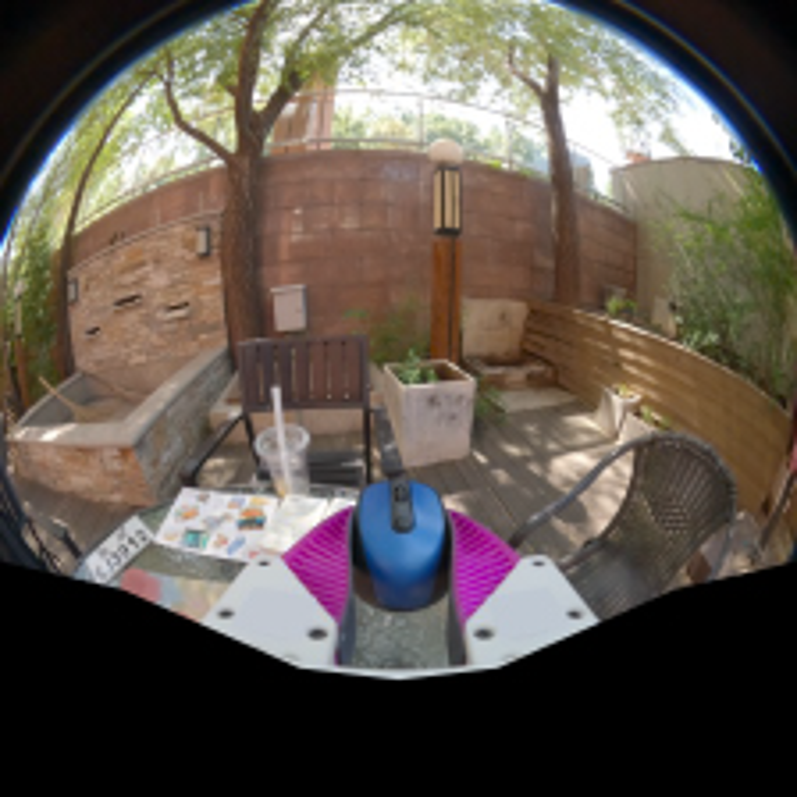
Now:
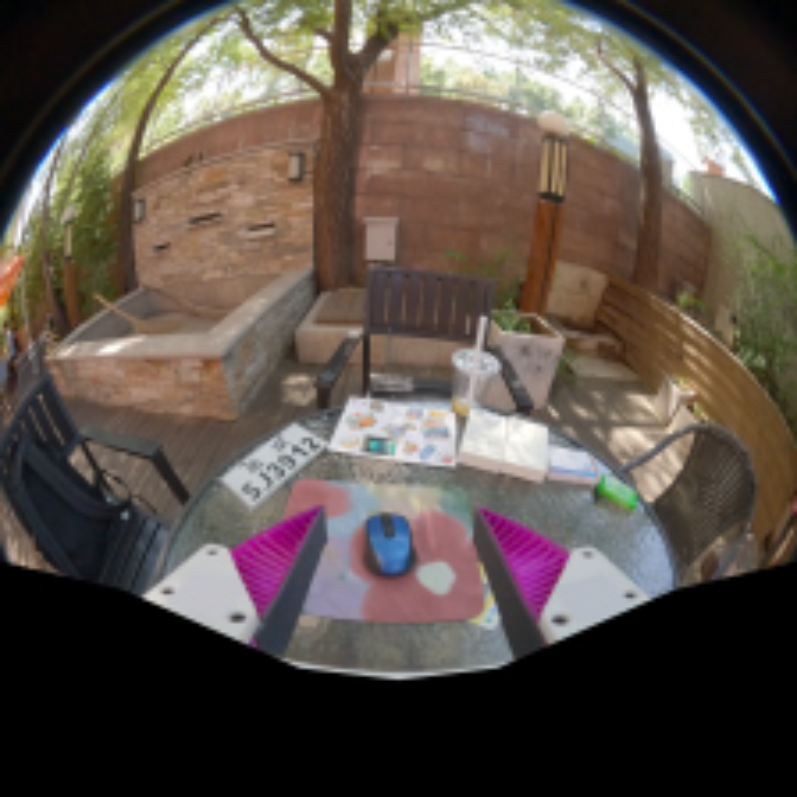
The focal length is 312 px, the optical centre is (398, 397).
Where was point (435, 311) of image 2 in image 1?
[310, 378]
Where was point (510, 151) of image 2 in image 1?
[412, 194]
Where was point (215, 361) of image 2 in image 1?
[128, 450]
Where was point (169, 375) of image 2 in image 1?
[95, 464]
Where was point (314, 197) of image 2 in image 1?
[222, 272]
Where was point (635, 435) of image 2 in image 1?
[578, 459]
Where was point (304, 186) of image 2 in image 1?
[212, 262]
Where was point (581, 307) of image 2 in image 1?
[504, 341]
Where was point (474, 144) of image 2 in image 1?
[375, 193]
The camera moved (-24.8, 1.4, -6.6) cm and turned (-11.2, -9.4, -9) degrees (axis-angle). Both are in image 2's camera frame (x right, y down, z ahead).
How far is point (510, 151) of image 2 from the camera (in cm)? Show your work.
Same point in image 1: (412, 194)
Lens distortion: too large to triangulate
Estimated depth ≈ 233.3 cm
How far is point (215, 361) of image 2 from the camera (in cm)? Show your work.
Same point in image 1: (128, 450)
Lens distortion: too large to triangulate
Estimated depth ≈ 140.6 cm
